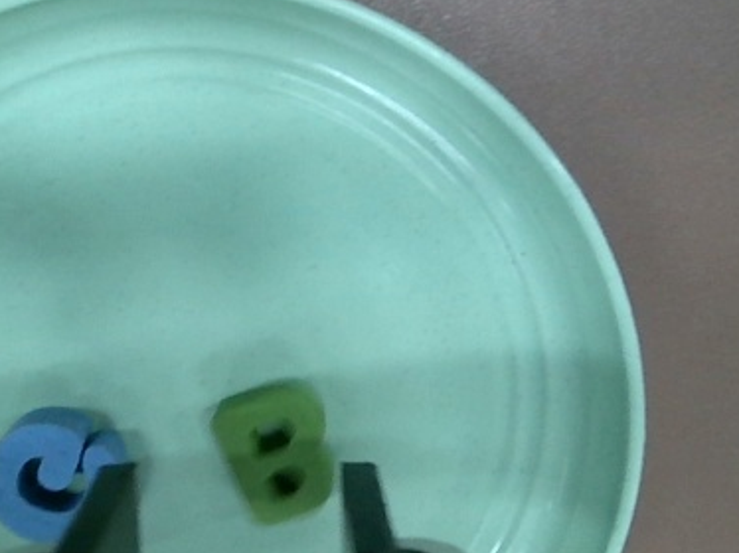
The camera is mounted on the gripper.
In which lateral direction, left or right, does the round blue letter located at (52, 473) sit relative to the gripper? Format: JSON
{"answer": "left"}
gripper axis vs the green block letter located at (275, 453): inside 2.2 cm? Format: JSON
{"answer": true}
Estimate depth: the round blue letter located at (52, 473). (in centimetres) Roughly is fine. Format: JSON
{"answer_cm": 18}
